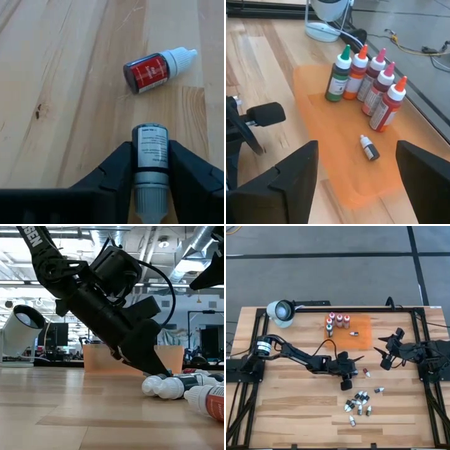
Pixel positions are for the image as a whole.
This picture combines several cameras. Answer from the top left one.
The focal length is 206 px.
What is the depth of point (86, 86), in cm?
13.4
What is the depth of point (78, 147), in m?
0.11
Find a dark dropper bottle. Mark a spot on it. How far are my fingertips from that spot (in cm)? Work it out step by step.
Where the fingertips would meet: at (151, 151), depth ≈ 11.0 cm
Dark dropper bottle: at (149, 148), depth ≈ 9.4 cm
Ahead = object depth − fingertip depth = 9.4 − 11.0 = -1.6 cm
Right of the fingertips ≈ -0.2 cm
Down from the fingertips ≈ -0.4 cm
Distance = √(ahead² + right² + down²) = √((-1.6)² + (-0.2)² + (-0.4)²) = 1.7 cm
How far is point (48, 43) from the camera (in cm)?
15.3
